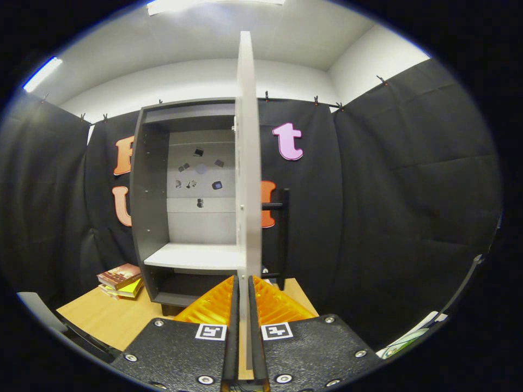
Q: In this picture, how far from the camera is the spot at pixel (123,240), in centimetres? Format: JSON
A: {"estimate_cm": 91.4}
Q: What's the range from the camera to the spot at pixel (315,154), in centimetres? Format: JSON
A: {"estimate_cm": 99.6}
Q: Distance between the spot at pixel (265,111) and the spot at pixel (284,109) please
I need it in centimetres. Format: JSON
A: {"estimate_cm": 12.4}
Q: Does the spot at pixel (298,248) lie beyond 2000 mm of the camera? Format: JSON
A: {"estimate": false}
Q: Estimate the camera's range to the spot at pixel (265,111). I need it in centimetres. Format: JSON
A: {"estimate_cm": 96.4}
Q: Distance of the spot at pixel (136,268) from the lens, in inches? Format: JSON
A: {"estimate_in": 27.6}
